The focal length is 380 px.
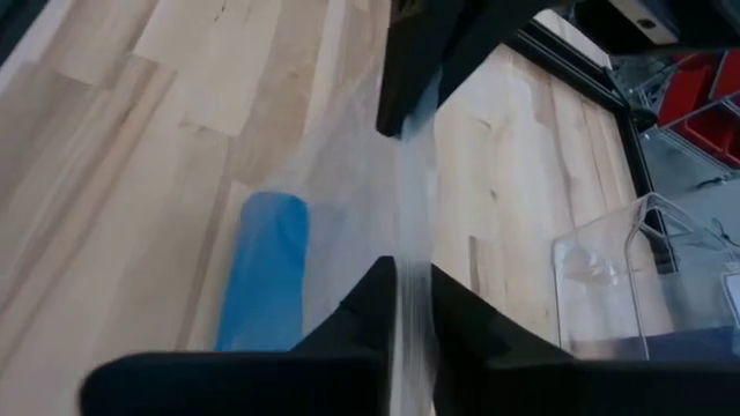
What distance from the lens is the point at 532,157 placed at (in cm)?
47.4

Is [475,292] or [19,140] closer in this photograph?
[19,140]

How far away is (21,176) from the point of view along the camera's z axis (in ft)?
0.680

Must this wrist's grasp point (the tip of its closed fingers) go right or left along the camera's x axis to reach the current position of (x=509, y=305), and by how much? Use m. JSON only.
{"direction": "right", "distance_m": 0.121}

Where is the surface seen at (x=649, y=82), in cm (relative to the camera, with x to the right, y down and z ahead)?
(208.6, -96.5, 280.2)

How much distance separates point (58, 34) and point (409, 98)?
26.5 centimetres

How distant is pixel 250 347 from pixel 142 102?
0.181 m

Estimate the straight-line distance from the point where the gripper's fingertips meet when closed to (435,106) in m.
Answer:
0.050

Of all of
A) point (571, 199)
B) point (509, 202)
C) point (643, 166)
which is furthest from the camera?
point (643, 166)

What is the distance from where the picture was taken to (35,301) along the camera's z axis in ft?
0.628

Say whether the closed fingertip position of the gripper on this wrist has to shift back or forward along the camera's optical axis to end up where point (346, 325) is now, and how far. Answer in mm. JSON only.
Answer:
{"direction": "back", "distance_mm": 43}

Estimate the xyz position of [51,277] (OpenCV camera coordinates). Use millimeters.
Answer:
(-171, 36, 198)

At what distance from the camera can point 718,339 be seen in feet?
1.147

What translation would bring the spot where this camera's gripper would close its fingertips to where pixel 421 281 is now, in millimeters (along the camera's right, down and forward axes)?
(1, -1, -17)

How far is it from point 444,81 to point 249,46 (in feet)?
0.844

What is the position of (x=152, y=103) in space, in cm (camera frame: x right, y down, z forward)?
(-15.3, -7.4, 25.8)

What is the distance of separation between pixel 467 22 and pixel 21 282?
0.243 meters

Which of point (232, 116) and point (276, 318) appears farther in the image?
point (232, 116)

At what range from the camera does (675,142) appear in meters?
2.710

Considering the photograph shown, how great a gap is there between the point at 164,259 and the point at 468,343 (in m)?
0.218

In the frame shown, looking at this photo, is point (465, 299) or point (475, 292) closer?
point (465, 299)

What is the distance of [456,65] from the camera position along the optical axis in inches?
4.49

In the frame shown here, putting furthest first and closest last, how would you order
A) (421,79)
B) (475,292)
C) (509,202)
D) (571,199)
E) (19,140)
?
(571,199) → (509,202) → (475,292) → (19,140) → (421,79)

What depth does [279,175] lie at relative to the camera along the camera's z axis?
0.286m

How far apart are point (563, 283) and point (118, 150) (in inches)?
16.84

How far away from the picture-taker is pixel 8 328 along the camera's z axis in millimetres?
183

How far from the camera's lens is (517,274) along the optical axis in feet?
1.249
